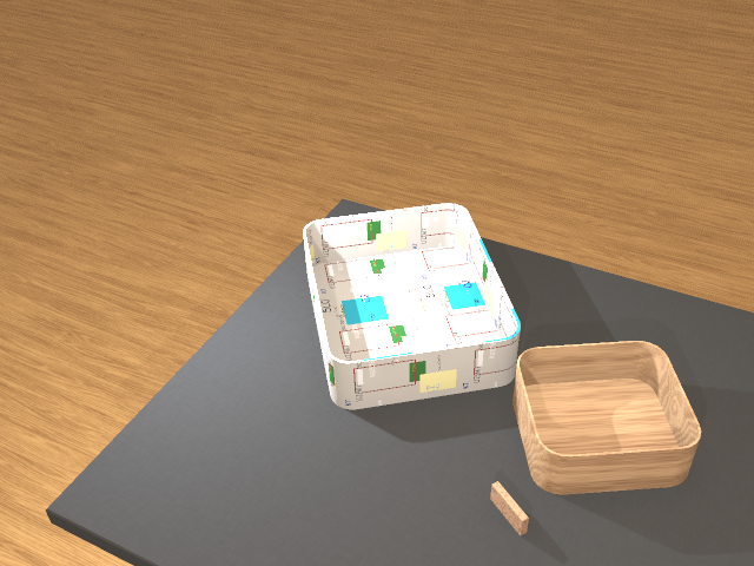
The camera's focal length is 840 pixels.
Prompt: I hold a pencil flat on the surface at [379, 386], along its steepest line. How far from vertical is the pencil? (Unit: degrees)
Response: 0

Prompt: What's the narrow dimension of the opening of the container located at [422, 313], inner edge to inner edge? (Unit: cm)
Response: 24.5

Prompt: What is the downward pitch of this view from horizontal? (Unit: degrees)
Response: 40

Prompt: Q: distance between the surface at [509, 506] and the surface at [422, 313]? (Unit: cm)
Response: 36.2

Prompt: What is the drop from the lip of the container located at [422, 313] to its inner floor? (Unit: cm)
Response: 8.1

